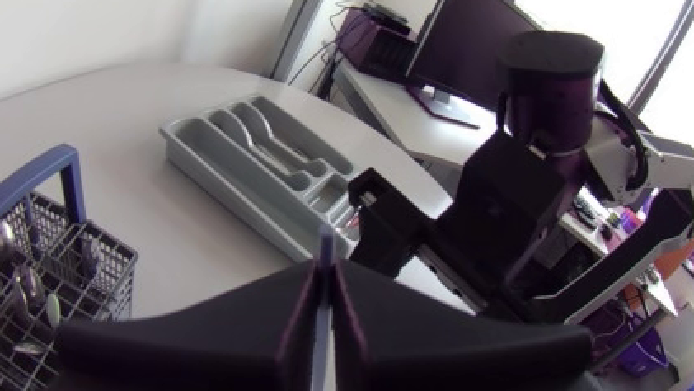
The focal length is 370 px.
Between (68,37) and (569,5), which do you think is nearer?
(68,37)

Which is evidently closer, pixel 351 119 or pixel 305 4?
pixel 305 4

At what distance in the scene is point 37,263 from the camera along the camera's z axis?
0.225m

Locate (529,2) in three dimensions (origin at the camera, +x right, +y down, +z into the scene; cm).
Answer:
(114.6, -115.5, 187.6)

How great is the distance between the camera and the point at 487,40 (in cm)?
125.8

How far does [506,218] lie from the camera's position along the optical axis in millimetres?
154

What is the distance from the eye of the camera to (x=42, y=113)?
48.3 centimetres

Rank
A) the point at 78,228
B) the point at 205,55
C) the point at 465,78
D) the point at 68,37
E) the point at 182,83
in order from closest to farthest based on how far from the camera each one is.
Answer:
the point at 78,228, the point at 68,37, the point at 182,83, the point at 205,55, the point at 465,78

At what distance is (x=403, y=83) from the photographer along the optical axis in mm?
1494

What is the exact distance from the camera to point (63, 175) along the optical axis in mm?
238

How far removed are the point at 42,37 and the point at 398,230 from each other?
0.716 m

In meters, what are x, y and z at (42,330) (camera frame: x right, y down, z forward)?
(-0.221, 0.105, 0.194)

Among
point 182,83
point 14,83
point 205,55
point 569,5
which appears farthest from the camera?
point 569,5

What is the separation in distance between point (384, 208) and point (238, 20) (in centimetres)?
107.4

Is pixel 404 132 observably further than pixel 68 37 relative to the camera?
Yes

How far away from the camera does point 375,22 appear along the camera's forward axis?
4.318 feet

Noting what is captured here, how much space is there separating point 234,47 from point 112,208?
86.0cm

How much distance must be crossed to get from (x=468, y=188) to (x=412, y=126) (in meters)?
1.079

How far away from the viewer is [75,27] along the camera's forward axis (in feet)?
1.750

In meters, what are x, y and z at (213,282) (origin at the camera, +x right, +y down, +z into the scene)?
(-0.168, 0.113, 0.446)

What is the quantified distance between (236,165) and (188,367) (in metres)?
0.584

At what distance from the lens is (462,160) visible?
1189mm

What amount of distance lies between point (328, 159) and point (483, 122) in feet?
3.897
